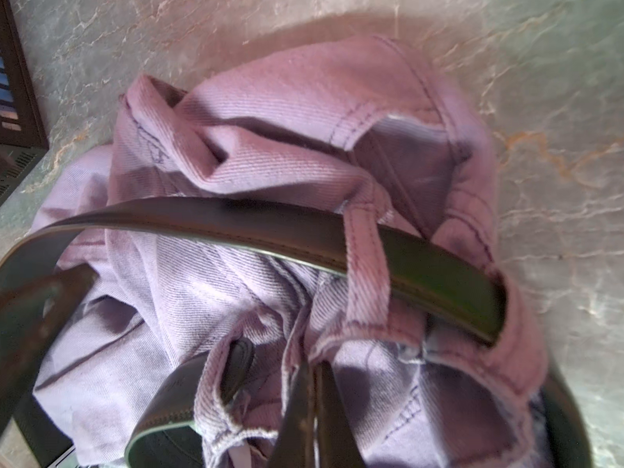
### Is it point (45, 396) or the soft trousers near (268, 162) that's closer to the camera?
Between point (45, 396) and the soft trousers near (268, 162), the lens is nearest to the soft trousers near (268, 162).

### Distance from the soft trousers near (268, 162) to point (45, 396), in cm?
The soft trousers near (268, 162) lies at a distance from point (45, 396) of about 31.2 centimeters.

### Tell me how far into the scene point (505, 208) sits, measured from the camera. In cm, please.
Point (505, 208) has a depth from the camera of 13.2 centimeters.

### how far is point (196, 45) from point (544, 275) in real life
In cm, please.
Measured in 3D, the distance from point (544, 275) to point (196, 45) is 27.7 centimeters.

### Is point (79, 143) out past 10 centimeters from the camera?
Yes.

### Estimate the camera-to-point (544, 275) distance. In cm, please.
Point (544, 275) appears at a camera distance of 12.8 centimeters.

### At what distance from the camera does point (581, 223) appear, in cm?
The camera sees point (581, 223) at a depth of 12.0 centimeters.

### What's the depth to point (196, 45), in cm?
Seen from the camera, point (196, 45) lies at a depth of 21.2 centimeters.

